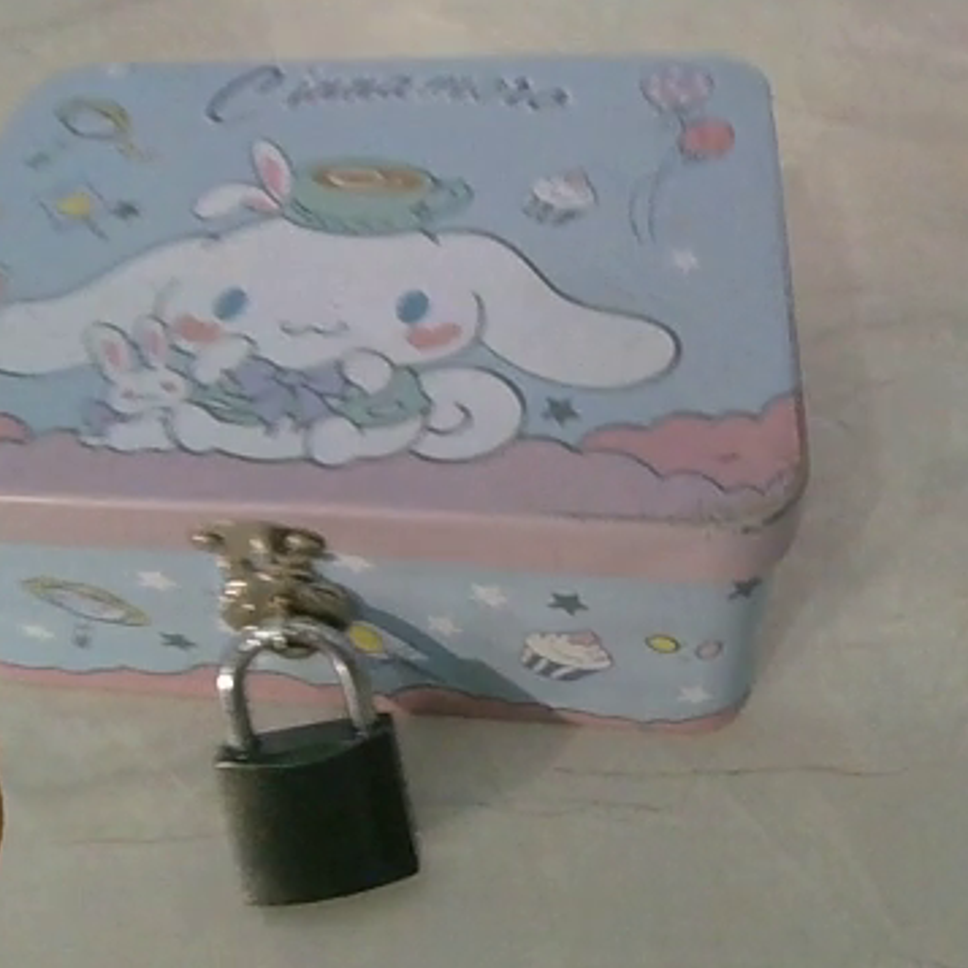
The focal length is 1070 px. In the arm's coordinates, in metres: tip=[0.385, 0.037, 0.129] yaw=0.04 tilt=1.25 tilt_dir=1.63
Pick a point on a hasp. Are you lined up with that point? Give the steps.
Hasp: at (253, 565)
Spot straight below the gripper: below the image
Gap right in the image ≈ -0.047 m
Gap up in the image ≈ 0.065 m
Image right, in the arm's axes = (cos(yaw), sin(yaw)) = (cos(0.04), sin(0.04)) = (0.999, 0.040)
Image up, in the arm's axes = (-sin(yaw), cos(yaw)) = (-0.040, 0.999)
Move = gap right × image right + gap up × image up = -0.047 × (0.999, 0.040) + 0.065 × (-0.040, 0.999) = (-0.050, 0.063) m
Goal = tip + move = (0.385, 0.037) + (-0.050, 0.063) = (0.335, 0.100) m
Length of the move = √((-0.050)² + 0.063²) = 0.080 m
Lined up (within 0.02 m)? 0.080 ≥ 0.02, so no
